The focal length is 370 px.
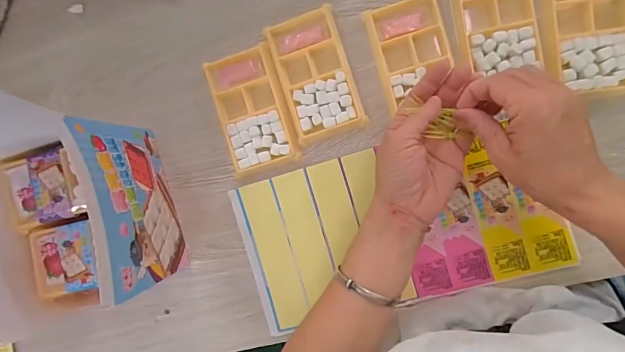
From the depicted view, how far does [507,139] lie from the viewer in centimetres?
29.3

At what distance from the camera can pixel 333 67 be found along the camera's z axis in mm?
406

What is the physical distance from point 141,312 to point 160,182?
166 mm

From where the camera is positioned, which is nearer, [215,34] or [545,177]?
[545,177]

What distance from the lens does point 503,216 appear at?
38.7 centimetres

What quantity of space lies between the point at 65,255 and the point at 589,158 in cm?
48.4

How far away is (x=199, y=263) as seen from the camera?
43.5 cm

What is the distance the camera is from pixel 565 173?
262mm

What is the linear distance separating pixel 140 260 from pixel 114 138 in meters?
0.122

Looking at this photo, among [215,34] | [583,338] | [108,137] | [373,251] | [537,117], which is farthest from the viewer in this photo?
[215,34]

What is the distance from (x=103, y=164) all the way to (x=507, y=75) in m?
0.351

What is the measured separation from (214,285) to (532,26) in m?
0.439

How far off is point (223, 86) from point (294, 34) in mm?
100

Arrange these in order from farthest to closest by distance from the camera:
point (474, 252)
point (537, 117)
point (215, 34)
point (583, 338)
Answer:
point (215, 34), point (474, 252), point (537, 117), point (583, 338)

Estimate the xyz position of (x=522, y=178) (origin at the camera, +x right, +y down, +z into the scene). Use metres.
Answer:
(0.160, 0.002, 0.282)

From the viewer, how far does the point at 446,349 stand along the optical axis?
0.232 metres

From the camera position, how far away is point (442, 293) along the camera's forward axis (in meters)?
0.397

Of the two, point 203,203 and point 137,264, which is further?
point 203,203

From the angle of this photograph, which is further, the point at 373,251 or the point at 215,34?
the point at 215,34

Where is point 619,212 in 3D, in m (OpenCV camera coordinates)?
(0.216, 0.025, 0.260)

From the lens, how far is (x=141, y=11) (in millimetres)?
442

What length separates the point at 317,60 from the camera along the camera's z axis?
408 mm

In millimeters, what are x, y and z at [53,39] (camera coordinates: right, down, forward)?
(-324, -170, 462)
